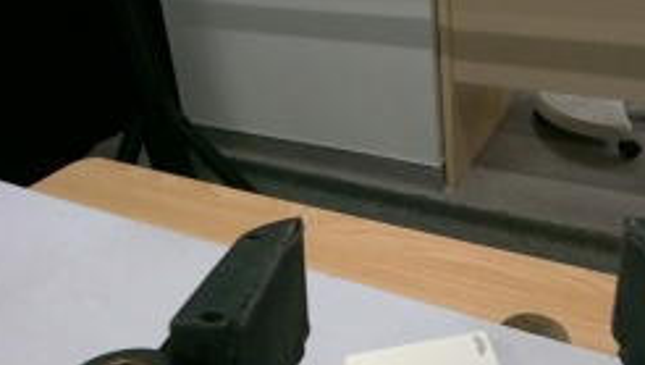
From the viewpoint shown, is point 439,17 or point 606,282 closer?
point 606,282

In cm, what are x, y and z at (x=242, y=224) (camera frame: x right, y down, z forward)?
(-7.0, 3.9, 53.3)

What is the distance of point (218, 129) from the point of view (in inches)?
80.67

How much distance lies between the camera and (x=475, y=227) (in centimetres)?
148.5

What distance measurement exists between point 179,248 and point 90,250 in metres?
0.076

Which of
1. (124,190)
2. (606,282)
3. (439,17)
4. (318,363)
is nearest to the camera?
(318,363)

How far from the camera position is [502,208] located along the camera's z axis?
1.533 metres

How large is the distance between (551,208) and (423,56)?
541mm

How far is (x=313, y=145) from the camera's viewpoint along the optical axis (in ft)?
6.064

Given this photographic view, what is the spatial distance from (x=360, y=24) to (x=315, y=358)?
50.95 inches

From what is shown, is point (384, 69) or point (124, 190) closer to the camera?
point (124, 190)

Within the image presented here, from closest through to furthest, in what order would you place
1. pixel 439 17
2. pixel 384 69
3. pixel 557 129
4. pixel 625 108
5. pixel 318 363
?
pixel 318 363
pixel 439 17
pixel 384 69
pixel 625 108
pixel 557 129

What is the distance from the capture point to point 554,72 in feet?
4.353

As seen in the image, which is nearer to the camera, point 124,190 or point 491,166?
point 124,190

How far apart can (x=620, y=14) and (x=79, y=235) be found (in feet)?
3.786

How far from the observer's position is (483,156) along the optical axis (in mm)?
1788

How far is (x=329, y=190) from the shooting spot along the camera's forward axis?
175.3cm

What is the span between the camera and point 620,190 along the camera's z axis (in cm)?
151.6

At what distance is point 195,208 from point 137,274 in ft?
0.397

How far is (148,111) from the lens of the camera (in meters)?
1.533

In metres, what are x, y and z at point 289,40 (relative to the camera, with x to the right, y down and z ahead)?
(-0.086, -0.402, 1.689)

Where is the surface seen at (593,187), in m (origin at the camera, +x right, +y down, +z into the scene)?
(0.783, 0.012, 1.552)

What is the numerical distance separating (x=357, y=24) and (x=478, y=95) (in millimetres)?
427
